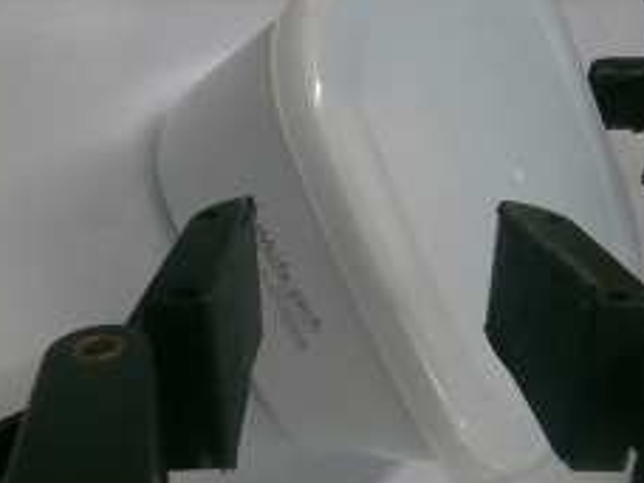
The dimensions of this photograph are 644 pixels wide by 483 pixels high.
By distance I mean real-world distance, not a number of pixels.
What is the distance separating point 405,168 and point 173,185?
0.058m

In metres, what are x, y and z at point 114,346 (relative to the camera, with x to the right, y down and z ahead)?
(-0.025, 0.013, 0.075)

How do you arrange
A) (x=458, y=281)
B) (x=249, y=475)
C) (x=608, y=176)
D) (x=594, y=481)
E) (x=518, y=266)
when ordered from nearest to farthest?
(x=518, y=266) < (x=458, y=281) < (x=249, y=475) < (x=608, y=176) < (x=594, y=481)

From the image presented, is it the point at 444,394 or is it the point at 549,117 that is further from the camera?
the point at 549,117

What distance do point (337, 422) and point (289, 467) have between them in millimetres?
33

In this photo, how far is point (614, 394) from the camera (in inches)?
3.14

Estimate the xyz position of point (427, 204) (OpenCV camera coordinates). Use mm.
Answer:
(21, -7, 121)

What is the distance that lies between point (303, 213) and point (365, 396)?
0.042m

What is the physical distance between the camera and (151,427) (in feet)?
0.202

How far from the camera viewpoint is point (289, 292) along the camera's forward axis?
129 millimetres

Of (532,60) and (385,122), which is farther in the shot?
(532,60)

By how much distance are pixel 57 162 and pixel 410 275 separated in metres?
0.083

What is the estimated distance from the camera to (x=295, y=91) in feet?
0.342

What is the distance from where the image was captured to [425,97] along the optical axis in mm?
127

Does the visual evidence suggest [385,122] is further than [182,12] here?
No

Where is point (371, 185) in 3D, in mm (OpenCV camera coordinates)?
(9, -10, 111)

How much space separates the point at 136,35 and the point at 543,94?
10.9 centimetres

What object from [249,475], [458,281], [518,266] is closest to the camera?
[518,266]

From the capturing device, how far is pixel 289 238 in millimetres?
121

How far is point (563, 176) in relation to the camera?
6.56 inches

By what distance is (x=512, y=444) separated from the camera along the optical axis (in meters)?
0.122

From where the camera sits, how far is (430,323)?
4.51 inches
